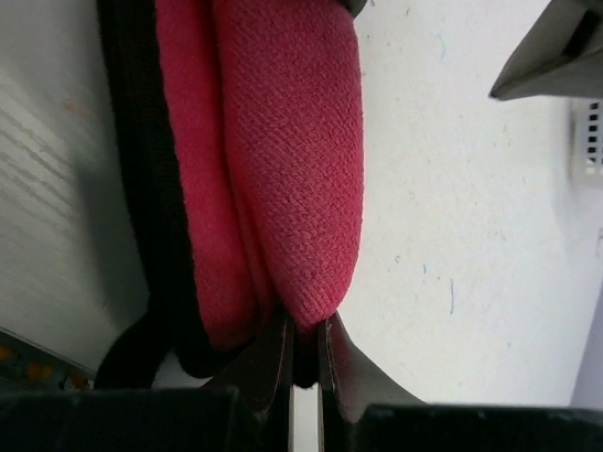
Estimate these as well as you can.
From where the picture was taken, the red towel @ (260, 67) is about 11.3 centimetres away.
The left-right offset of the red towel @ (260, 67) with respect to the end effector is 1.2 centimetres to the left.
